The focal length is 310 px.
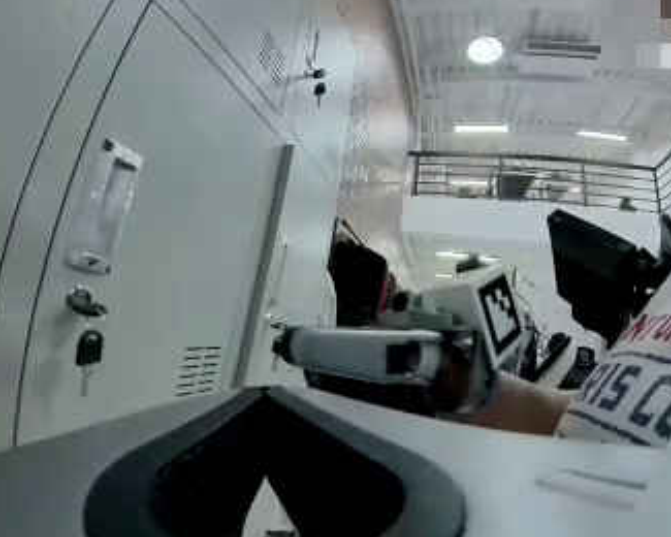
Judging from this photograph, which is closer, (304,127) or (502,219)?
(304,127)

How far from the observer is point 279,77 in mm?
425

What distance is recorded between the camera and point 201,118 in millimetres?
285

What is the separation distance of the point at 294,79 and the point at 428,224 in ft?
16.331

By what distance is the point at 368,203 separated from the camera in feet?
9.770

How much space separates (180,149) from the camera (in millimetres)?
265

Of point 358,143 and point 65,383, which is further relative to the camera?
point 358,143

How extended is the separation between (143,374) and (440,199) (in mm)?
5490

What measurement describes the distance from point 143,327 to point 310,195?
1.337 feet

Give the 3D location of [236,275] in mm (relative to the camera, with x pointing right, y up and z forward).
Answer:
(-127, -10, 388)

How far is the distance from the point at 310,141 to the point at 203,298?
37.6 cm

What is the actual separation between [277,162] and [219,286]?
216 millimetres

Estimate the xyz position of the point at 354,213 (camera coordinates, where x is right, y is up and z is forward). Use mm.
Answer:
(157, 442, 2543)

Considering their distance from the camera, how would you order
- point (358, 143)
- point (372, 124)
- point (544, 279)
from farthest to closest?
1. point (544, 279)
2. point (372, 124)
3. point (358, 143)

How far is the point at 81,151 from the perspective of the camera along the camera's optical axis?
168 mm

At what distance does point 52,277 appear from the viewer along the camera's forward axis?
16.3 centimetres

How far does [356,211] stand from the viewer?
2608 millimetres

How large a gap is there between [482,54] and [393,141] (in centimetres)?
239.3

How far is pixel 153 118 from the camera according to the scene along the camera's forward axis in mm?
227

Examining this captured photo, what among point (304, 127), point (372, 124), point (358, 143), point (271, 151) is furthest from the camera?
point (372, 124)

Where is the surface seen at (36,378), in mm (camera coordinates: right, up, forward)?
(-210, -88, 155)

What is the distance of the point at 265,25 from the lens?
369 mm

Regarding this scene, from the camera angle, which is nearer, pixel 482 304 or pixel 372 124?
pixel 482 304
